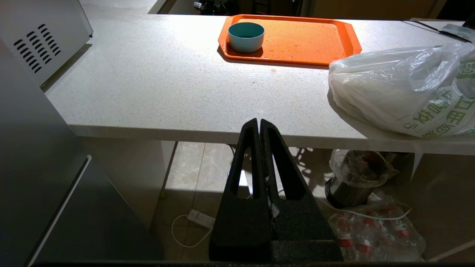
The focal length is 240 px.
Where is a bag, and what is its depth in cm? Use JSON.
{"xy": [403, 88], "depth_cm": 44.0}
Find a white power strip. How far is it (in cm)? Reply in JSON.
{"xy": [197, 217], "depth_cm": 121.4}
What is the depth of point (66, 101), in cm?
55.3
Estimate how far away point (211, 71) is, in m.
0.626
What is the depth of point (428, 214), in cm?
111.5
